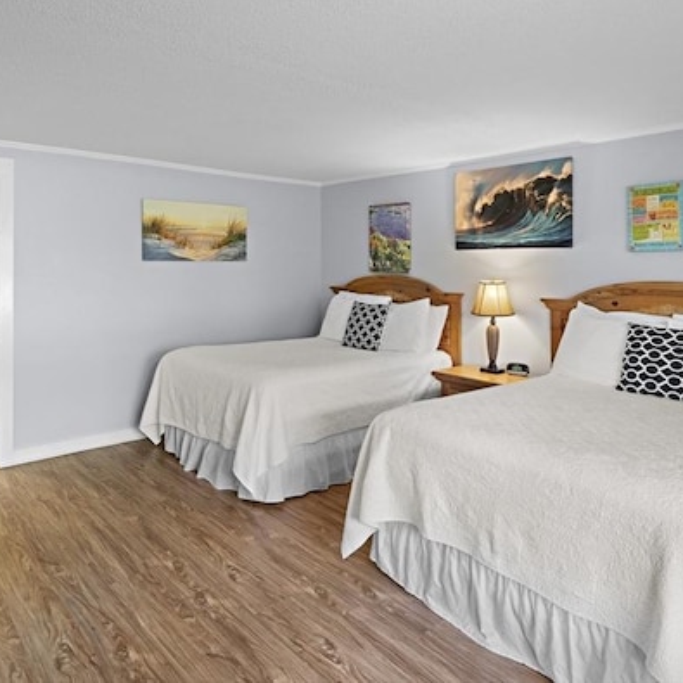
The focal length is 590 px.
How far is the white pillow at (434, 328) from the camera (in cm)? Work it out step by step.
Opposite edges: (440, 305), (429, 353)
Real span ~ 38.5 cm
Span in pixels = sqrt((440 - 429)**2 + (353 - 305)**2) = 49 px
Depth = focal length * real span / span in pixels = 590 * 38.5 / 49 = 463.6 cm
